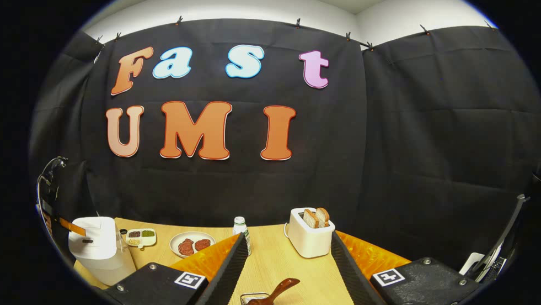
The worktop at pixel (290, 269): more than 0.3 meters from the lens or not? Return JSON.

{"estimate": true}

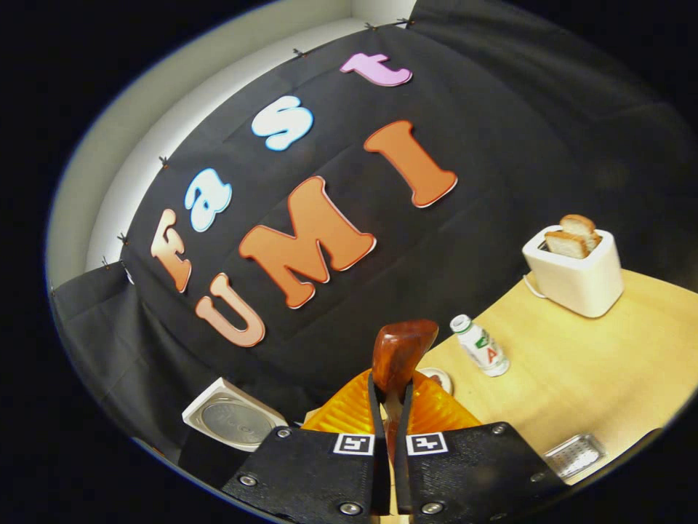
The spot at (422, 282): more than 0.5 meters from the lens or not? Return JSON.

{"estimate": true}

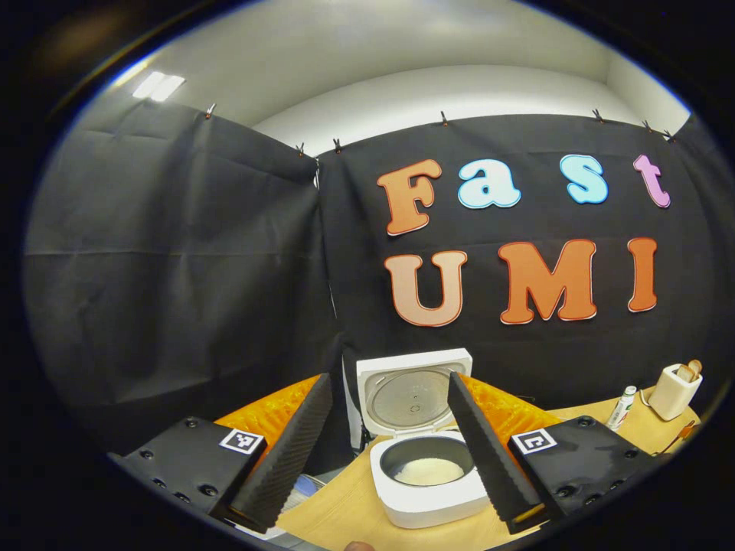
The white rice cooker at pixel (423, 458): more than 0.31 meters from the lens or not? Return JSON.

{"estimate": true}

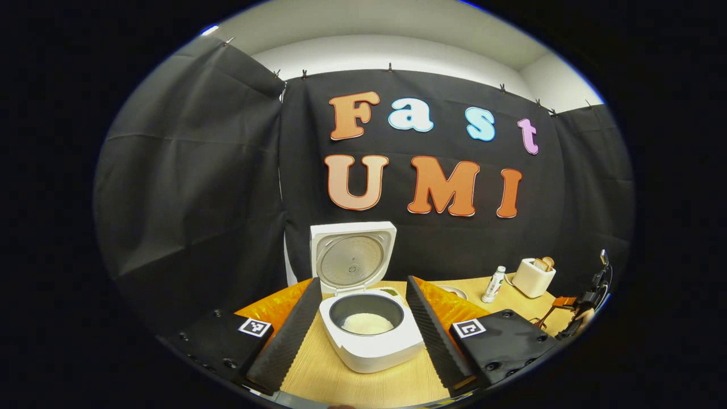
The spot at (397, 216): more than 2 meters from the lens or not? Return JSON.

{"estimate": false}

